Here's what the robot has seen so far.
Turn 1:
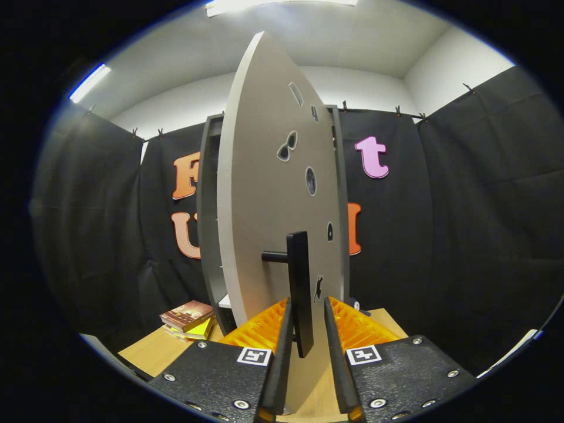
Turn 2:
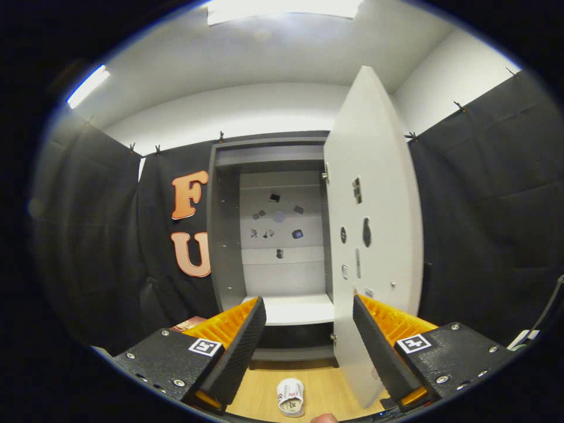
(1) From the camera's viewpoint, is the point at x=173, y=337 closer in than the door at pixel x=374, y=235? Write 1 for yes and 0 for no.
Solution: 1
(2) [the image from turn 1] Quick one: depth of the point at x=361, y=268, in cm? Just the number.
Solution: 92.3
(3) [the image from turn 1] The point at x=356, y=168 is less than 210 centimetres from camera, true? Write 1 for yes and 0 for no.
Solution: 1
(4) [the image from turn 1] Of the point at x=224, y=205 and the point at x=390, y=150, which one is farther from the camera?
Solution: point at x=390, y=150
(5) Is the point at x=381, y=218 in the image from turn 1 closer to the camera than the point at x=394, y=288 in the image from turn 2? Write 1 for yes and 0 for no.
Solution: 0
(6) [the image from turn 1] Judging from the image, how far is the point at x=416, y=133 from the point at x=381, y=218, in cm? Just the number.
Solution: 70.4
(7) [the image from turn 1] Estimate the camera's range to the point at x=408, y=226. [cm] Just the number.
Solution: 88.8
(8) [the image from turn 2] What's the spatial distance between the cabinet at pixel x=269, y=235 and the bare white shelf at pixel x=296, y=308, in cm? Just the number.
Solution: 35.9
